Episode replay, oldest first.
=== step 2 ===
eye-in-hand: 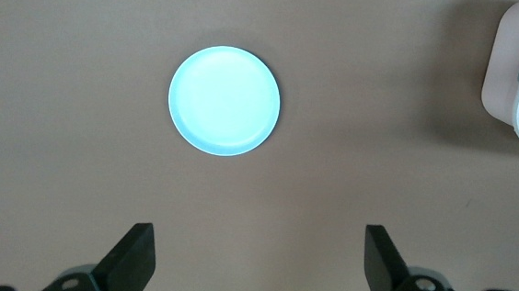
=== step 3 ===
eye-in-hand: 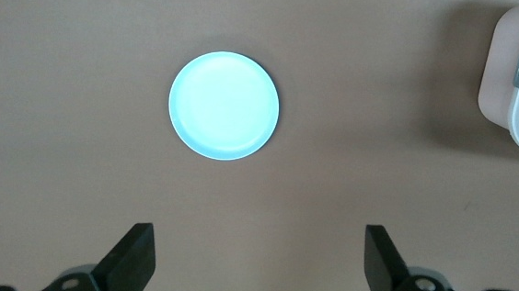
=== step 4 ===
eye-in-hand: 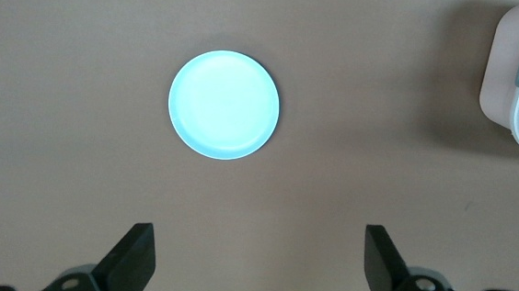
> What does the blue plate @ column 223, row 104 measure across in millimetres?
187 mm
